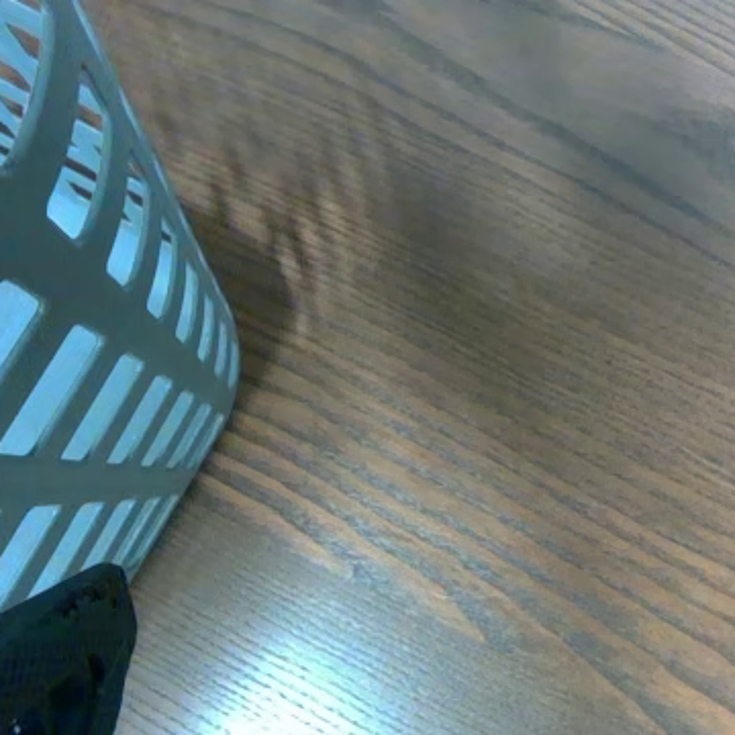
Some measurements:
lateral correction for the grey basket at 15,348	left
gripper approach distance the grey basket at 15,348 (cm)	2.0
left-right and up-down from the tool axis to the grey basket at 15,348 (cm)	left: 6.4, up: 3.1
